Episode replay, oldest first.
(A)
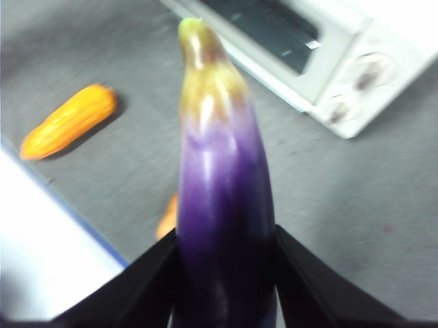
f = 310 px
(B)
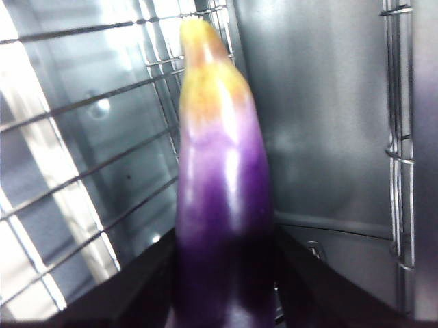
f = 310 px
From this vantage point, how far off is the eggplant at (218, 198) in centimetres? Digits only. 9.1
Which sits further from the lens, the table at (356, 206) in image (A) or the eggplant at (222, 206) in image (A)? table
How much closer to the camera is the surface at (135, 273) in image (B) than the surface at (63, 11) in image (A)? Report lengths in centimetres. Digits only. 42.6
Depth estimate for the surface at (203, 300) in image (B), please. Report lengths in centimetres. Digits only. 9.0
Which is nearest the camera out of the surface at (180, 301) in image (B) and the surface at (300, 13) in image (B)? surface at (180, 301) in image (B)
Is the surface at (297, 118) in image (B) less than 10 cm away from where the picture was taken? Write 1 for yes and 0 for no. 0
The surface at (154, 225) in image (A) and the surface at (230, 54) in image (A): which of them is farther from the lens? surface at (230, 54) in image (A)
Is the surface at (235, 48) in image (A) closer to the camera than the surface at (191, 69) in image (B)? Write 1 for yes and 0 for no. 0
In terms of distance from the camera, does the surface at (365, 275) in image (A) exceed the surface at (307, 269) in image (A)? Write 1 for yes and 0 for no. 1
